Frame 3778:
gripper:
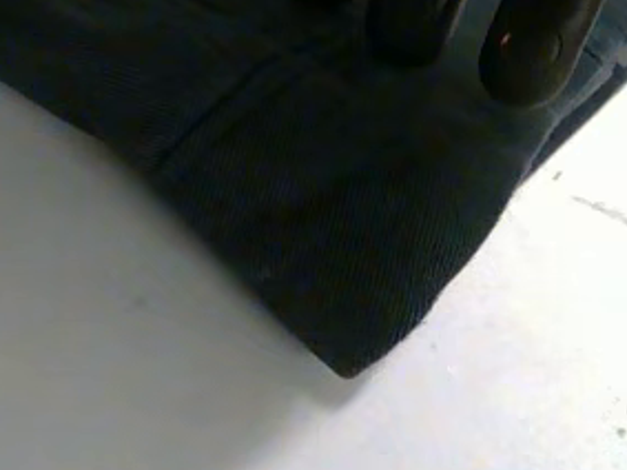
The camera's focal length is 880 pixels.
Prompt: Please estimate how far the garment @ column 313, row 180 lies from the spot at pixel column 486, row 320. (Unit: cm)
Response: ~4.0 cm

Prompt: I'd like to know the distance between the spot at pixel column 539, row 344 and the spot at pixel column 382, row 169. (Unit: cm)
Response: ~4.2 cm

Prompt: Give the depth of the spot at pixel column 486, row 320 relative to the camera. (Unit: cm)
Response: ~15.5 cm

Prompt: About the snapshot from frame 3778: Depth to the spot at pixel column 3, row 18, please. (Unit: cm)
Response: ~13.7 cm

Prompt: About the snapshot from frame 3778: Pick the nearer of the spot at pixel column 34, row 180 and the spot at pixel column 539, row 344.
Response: the spot at pixel column 34, row 180

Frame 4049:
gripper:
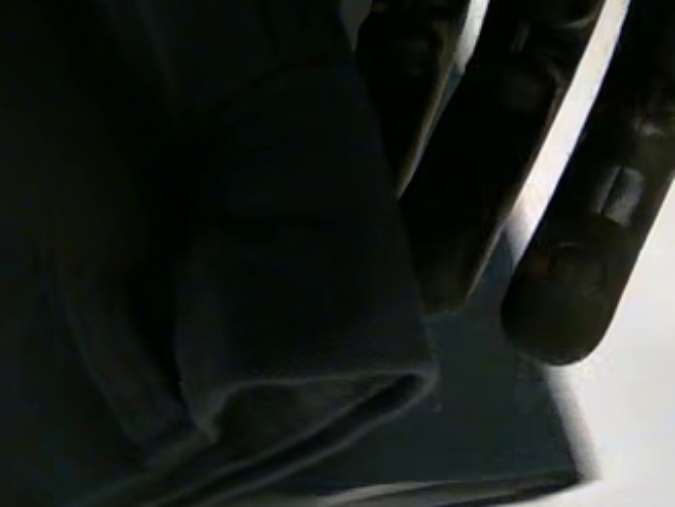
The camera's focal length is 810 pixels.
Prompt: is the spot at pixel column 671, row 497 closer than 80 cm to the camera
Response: yes

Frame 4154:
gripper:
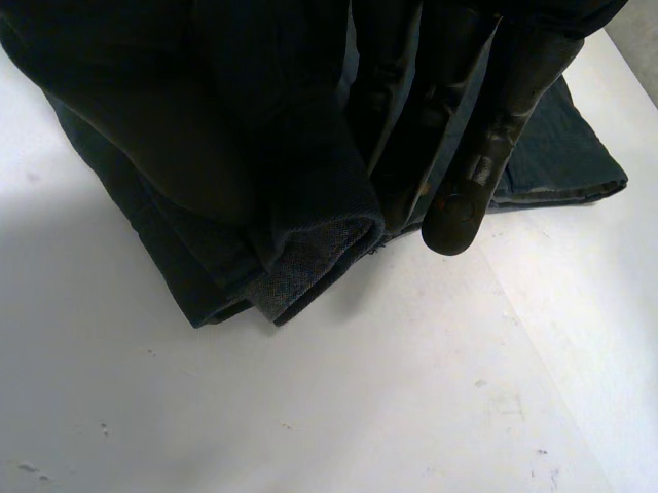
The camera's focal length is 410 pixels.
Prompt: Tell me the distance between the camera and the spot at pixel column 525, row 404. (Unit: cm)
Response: ~18.9 cm

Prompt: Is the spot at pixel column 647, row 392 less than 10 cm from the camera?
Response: no

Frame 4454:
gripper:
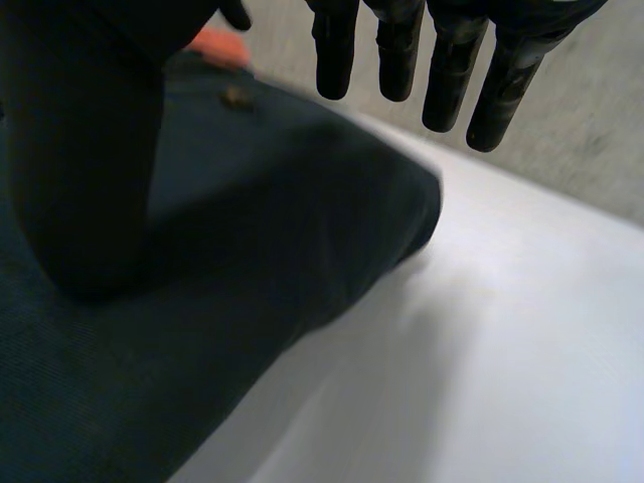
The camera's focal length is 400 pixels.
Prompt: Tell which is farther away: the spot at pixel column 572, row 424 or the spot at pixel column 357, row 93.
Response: the spot at pixel column 357, row 93

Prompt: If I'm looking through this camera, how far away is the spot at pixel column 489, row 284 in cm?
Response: ~27.1 cm

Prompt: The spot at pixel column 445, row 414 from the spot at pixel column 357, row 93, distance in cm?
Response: ~58.1 cm

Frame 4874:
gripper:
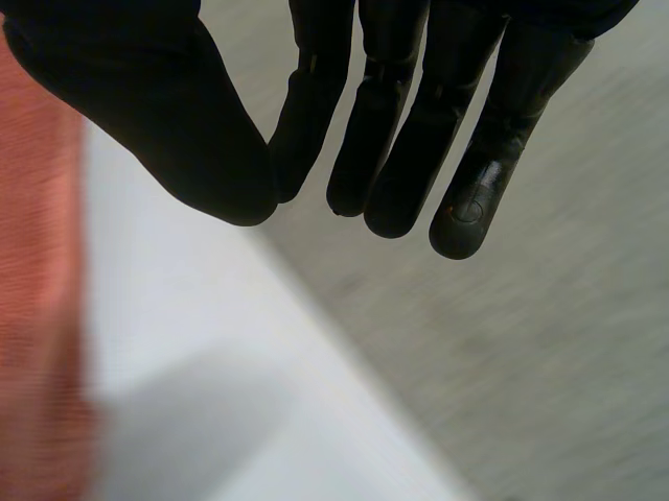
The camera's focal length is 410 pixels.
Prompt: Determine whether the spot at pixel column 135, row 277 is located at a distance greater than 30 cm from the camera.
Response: yes

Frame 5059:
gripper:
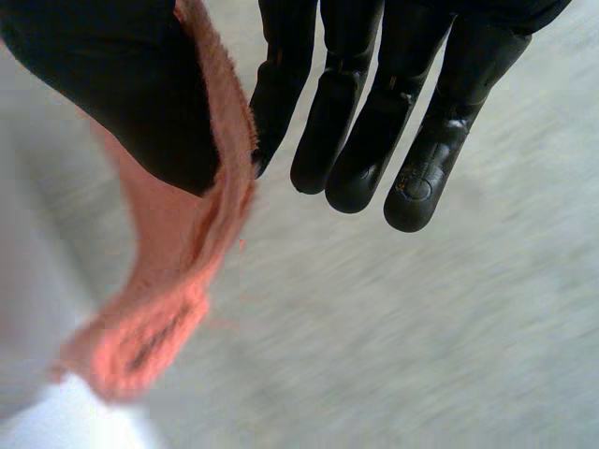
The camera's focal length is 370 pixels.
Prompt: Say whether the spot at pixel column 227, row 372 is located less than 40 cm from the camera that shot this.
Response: no

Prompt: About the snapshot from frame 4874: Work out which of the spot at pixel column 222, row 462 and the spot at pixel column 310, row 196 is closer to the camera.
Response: the spot at pixel column 222, row 462

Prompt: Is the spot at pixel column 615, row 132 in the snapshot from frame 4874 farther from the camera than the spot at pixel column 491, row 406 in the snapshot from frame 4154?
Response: yes

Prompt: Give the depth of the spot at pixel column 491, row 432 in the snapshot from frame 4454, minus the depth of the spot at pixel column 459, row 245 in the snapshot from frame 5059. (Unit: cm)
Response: -36.6 cm

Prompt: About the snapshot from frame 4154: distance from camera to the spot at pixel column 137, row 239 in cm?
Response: ~13.0 cm

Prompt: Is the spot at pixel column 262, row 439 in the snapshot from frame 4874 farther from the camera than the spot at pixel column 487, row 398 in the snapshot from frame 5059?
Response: no

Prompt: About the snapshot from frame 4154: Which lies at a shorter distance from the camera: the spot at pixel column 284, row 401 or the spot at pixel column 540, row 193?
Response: the spot at pixel column 284, row 401

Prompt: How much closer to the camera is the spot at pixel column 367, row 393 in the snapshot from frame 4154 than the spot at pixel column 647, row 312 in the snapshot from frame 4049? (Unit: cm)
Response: 29.4 cm

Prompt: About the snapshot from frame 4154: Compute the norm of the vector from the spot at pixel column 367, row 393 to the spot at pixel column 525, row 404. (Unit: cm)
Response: ~9.1 cm

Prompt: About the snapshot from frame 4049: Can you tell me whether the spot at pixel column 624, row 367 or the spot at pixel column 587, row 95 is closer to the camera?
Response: the spot at pixel column 624, row 367

